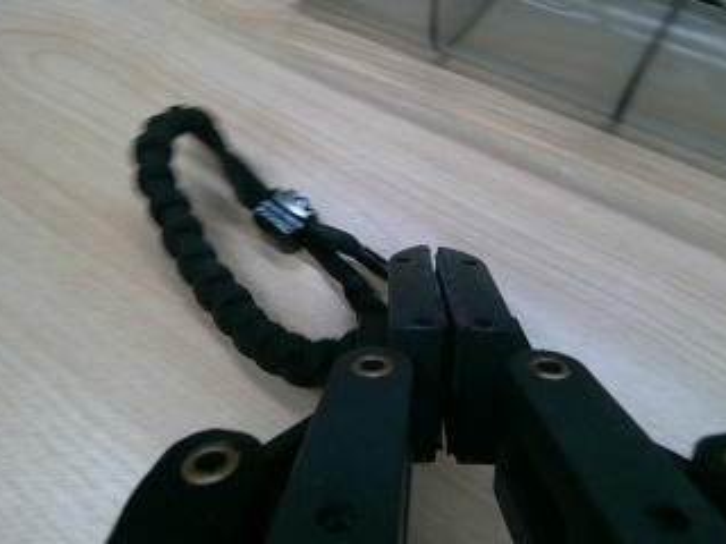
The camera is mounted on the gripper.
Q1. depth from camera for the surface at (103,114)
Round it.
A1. 6 inches.

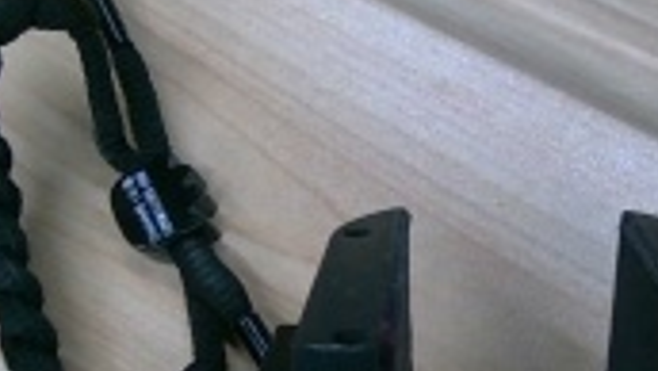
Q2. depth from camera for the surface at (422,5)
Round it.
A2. 6 inches.

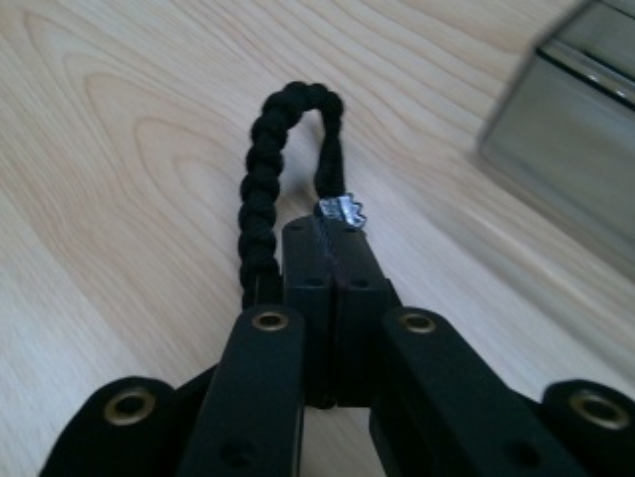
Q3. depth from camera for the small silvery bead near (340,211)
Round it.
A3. 4 inches.

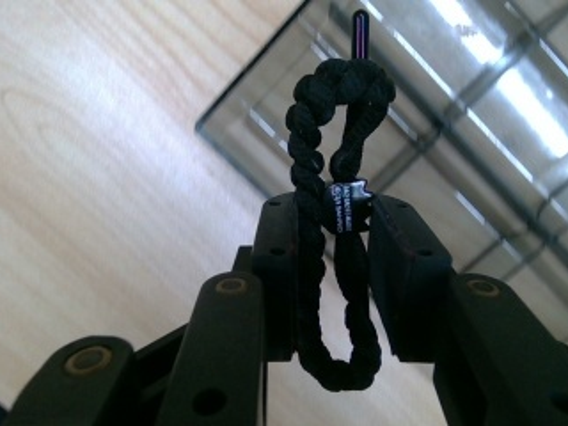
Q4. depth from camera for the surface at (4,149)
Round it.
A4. 7 inches.

